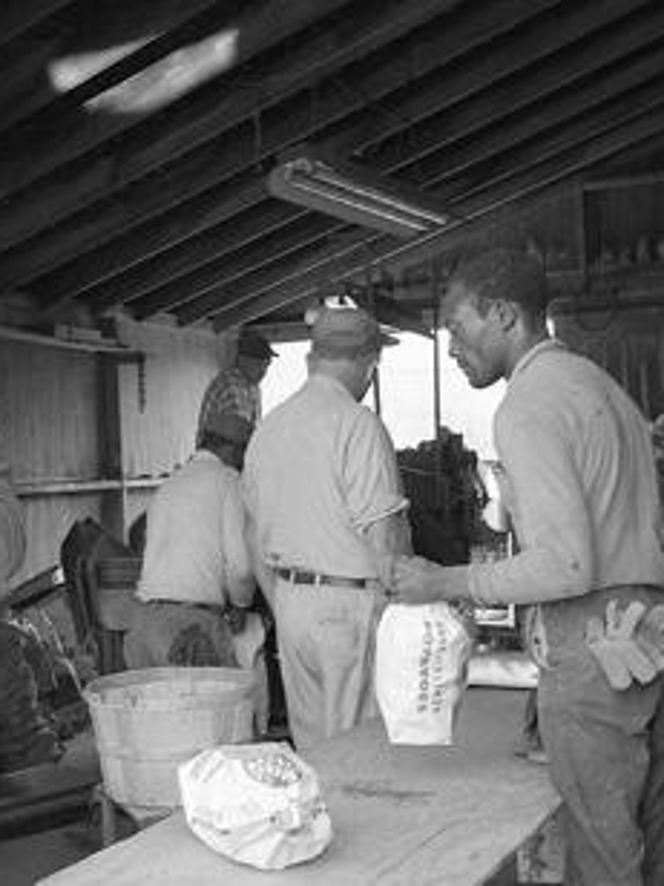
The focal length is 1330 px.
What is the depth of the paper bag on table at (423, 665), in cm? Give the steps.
Edge pixels: (423, 602), (423, 746)
True size ≈ 31.8 cm
Apparent size = 746 - 602 = 144 px
Depth = focal length * true size / apparent size = 1330 * 31.8 / 144 = 293.7 cm
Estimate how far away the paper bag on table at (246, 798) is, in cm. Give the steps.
Edge pixels: (179, 805), (327, 805)
True size ≈ 26.4 cm
Apparent size = 327 - 179 = 148 px
Depth = focal length * true size / apparent size = 1330 * 26.4 / 148 = 237.2 cm
